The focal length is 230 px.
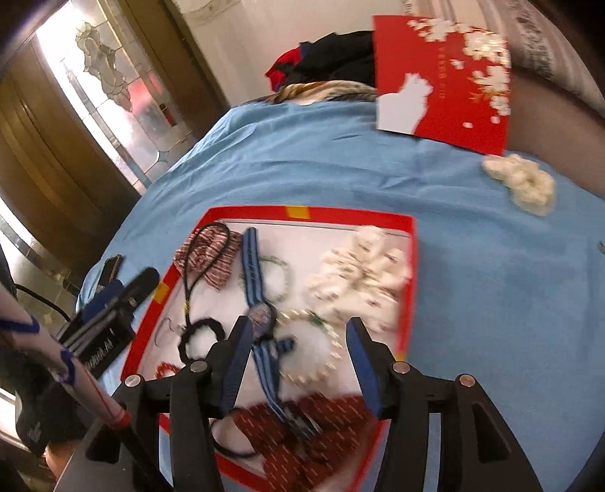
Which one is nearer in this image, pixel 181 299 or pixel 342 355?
pixel 342 355

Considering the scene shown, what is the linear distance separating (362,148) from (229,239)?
0.822 ft

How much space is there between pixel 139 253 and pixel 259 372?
13.29 inches

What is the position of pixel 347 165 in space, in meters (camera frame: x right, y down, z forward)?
(0.070, -0.135, 0.307)

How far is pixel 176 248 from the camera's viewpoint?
317mm

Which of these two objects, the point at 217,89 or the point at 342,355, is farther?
the point at 217,89

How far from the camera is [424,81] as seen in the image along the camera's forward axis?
24.5 cm

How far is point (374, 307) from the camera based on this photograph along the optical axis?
15.3 centimetres

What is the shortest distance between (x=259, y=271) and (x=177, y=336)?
12.0 cm

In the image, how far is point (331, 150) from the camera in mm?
348

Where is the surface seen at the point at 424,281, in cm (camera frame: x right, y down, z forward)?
(11.5, 1.8, 19.0)

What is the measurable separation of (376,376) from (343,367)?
0.104 metres

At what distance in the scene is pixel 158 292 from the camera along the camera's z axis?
0.792 feet

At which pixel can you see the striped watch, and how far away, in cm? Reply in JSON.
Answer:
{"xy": [261, 316], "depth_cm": 18.8}

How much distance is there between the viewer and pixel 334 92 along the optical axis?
1.415 feet

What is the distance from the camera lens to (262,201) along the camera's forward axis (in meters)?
0.315

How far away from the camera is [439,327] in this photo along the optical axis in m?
0.164
